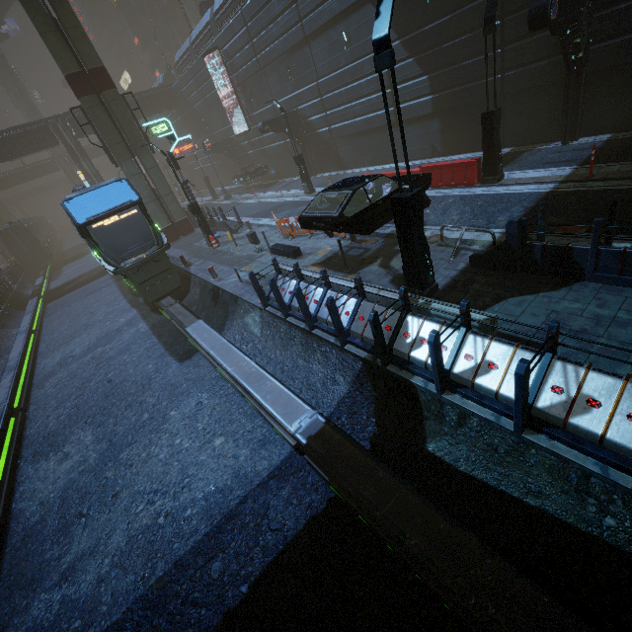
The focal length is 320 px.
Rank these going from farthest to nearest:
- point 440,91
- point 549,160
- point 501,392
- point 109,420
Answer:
point 440,91 → point 549,160 → point 109,420 → point 501,392

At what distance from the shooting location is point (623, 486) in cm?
353

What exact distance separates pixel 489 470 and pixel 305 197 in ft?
64.8

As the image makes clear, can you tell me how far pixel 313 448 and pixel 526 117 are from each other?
56.5ft

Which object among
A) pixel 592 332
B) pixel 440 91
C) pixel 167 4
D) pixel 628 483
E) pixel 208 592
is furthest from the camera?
pixel 167 4

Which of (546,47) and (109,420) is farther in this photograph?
(546,47)

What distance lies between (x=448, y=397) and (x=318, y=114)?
24.4 metres

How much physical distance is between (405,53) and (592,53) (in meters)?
8.29

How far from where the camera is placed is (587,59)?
1173cm

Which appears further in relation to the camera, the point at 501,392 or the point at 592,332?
the point at 592,332

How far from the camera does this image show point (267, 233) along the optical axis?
16812 mm

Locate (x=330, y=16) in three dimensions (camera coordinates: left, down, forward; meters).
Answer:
(-0.83, -17.32, 18.27)

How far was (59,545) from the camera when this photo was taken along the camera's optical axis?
6559 mm

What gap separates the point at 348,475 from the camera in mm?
5039

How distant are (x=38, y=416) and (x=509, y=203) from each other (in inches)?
696

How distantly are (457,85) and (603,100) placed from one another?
20.0 ft

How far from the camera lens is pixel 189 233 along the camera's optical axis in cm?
2306

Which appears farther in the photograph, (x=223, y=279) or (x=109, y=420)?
(x=223, y=279)

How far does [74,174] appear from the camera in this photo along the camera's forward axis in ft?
187

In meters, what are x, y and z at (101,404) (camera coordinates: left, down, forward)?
(7.10, 2.92, 10.45)

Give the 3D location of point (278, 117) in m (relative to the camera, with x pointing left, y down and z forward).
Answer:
(2.75, -14.80, 23.50)

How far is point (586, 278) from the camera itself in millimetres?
6305

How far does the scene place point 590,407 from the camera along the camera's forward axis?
12.7 feet
